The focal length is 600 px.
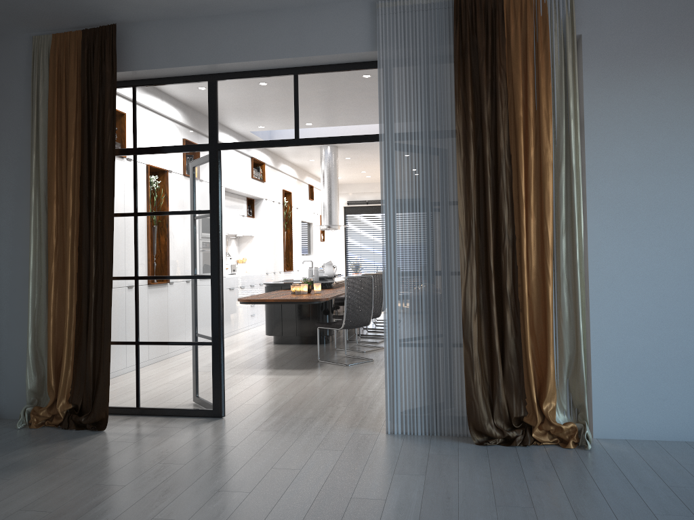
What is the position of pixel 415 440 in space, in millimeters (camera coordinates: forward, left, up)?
(4013, -455, -1311)

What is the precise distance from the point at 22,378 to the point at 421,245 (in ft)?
10.9

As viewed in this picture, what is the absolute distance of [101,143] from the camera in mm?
4575

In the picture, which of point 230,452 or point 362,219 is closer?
point 230,452

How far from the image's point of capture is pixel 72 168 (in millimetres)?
4601

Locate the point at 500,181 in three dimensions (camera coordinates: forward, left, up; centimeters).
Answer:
(400, -102, 42)

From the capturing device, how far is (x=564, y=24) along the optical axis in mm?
4018

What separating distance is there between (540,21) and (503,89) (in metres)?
0.51

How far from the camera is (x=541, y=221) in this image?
13.0ft

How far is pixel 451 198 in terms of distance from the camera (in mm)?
4129

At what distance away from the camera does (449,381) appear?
409 cm

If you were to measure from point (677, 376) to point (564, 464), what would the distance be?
1054mm

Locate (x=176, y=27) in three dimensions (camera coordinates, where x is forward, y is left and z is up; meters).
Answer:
(4.58, 1.30, 1.65)

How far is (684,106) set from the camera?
3918mm

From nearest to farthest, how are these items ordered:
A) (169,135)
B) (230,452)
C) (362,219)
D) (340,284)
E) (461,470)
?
(461,470) < (230,452) < (169,135) < (340,284) < (362,219)

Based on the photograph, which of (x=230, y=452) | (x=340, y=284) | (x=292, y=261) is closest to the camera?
(x=230, y=452)

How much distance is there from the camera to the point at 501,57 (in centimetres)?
405

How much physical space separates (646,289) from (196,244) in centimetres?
327

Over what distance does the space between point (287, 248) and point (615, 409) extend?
391 inches

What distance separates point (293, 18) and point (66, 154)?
2031mm

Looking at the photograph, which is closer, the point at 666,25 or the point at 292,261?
the point at 666,25

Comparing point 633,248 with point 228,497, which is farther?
point 633,248

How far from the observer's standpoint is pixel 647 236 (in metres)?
3.94
